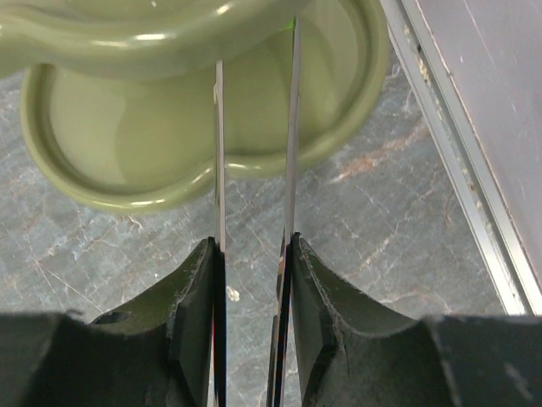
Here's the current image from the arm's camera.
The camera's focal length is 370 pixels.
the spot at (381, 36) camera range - 23 cm.
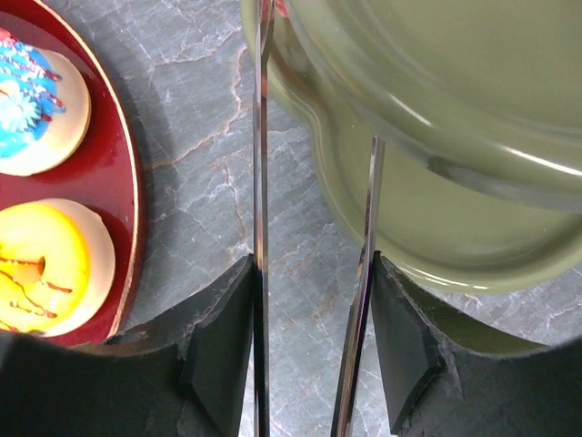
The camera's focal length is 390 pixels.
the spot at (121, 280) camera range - 21 cm.
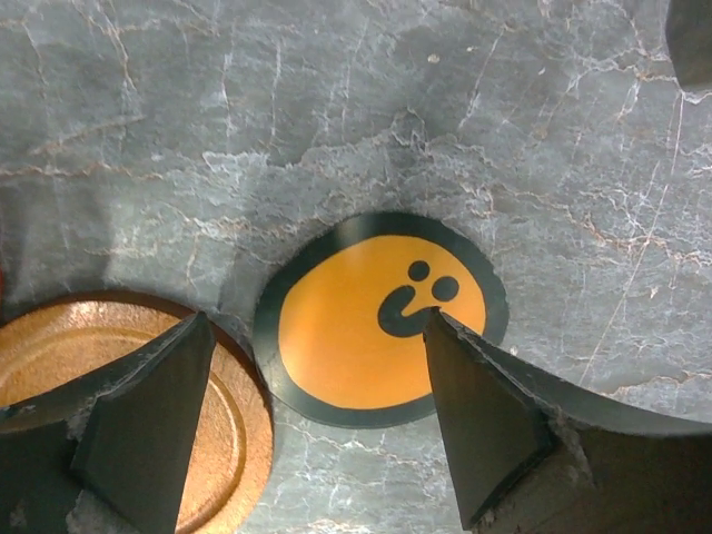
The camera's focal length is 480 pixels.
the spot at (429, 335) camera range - 15 cm.
